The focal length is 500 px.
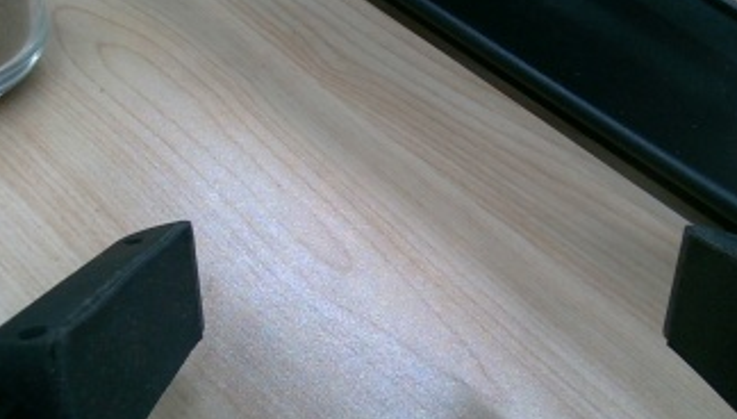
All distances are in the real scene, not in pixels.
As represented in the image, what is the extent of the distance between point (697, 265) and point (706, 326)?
0.010 metres

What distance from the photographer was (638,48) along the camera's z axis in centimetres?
22.5

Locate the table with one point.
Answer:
(362, 215)

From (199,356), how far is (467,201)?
0.088m

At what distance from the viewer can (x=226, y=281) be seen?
0.382ft

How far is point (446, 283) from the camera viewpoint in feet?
0.432

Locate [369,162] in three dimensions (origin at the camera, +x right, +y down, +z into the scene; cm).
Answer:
(0.1, -1.4, 15.2)

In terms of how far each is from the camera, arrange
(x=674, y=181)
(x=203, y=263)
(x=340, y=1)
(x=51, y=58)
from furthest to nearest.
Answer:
(x=340, y=1) > (x=674, y=181) > (x=51, y=58) > (x=203, y=263)

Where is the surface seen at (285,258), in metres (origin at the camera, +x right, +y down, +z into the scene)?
(-0.020, 0.012, 0.124)

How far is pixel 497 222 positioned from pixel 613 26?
147 millimetres

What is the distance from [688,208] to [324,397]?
15.3cm

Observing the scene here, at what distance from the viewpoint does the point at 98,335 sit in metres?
0.062

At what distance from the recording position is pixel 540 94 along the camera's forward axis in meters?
0.185

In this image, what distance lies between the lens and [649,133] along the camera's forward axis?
0.587 feet

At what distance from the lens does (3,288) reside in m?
0.104

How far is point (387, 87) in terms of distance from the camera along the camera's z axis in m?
0.176

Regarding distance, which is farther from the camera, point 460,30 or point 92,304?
point 460,30

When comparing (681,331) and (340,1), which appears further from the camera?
(340,1)
